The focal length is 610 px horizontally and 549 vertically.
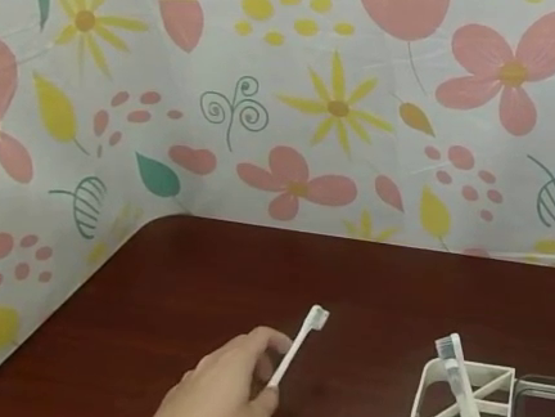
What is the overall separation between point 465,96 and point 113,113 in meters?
0.423

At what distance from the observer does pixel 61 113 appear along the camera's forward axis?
0.679 metres

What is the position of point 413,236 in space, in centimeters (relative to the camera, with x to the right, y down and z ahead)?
(17.0, 4.1, 76.6)

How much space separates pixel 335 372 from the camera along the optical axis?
65.1 cm

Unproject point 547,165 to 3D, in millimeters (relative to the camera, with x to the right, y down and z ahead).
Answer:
(283, -48, 604)

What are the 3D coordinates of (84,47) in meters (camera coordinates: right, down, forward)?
(-0.197, -0.191, 0.706)

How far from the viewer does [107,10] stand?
2.326 feet

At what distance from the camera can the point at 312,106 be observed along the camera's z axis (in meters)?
0.668

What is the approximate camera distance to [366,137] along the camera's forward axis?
0.672m

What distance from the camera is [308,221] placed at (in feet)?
2.701

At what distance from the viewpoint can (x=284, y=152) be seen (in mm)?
742

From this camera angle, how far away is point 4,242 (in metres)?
0.643

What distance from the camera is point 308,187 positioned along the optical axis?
775 millimetres
